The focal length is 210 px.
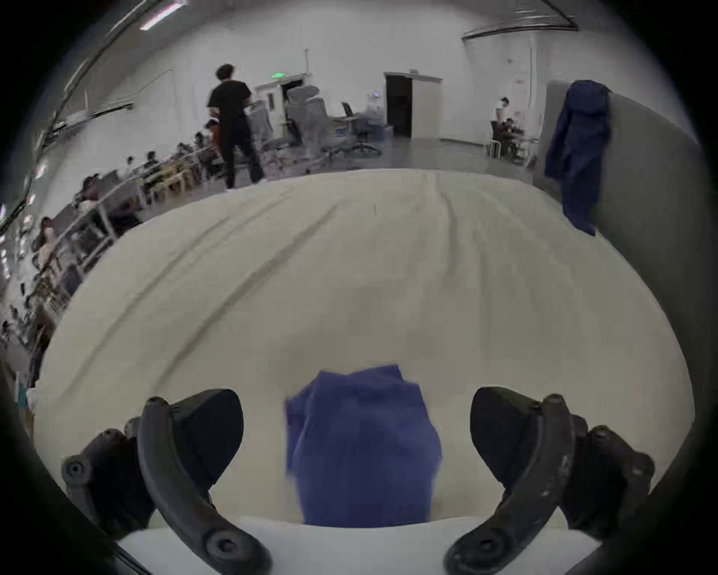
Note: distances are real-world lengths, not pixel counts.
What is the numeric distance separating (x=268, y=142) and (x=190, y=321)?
3393mm

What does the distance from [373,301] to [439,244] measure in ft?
0.466

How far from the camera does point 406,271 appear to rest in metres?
0.241

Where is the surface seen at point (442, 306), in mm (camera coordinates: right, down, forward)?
(83, 18, 201)

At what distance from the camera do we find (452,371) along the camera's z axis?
0.498ft

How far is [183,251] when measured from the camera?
0.321 meters

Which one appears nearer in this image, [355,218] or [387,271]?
[387,271]

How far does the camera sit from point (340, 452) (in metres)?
0.095

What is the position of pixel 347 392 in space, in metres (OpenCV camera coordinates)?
(-0.009, 0.075, 0.141)

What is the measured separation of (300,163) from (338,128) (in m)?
1.350

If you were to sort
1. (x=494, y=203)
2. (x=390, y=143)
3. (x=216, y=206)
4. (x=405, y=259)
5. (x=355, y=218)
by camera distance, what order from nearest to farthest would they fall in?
(x=405, y=259) → (x=355, y=218) → (x=494, y=203) → (x=216, y=206) → (x=390, y=143)

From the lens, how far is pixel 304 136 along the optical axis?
188.1 cm

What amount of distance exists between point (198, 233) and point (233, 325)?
32.7 cm

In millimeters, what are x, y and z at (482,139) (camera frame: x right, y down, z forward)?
(3990, -4819, 4995)

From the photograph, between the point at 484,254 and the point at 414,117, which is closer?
the point at 484,254

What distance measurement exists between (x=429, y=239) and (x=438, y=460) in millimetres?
268

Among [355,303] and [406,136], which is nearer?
[355,303]

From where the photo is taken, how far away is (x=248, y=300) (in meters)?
0.219

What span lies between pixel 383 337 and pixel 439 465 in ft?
0.371

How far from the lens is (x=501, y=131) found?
3601mm

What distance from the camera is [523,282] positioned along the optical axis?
0.720ft

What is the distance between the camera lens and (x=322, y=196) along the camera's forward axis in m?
0.438

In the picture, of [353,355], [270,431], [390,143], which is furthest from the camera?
[390,143]
